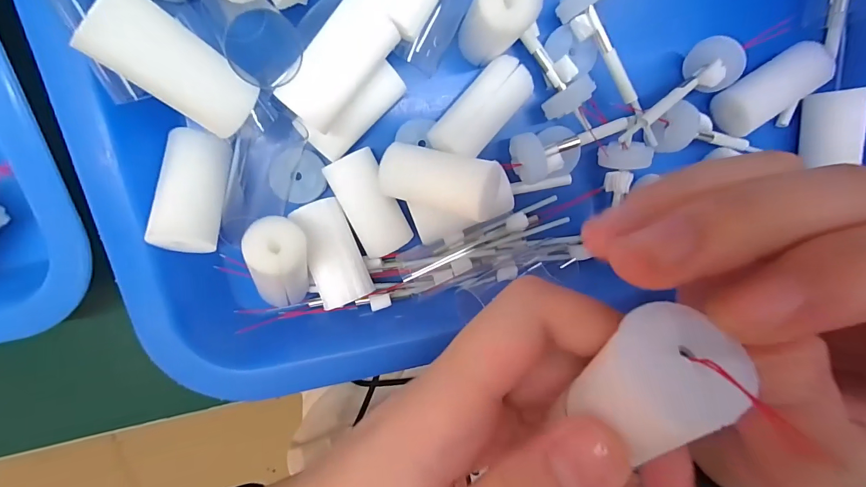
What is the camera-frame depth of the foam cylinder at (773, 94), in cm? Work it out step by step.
Edges: (716, 125), (828, 52)
True size across the line of sight ≈ 5.7 cm
Apparent size = √((828 - 716)² + (125 - 52)²) = 134 px
Focal length ≈ 390 px
Distance from the camera = focal length × true size / apparent size = 390 × 5.7 / 134 = 16.6 cm
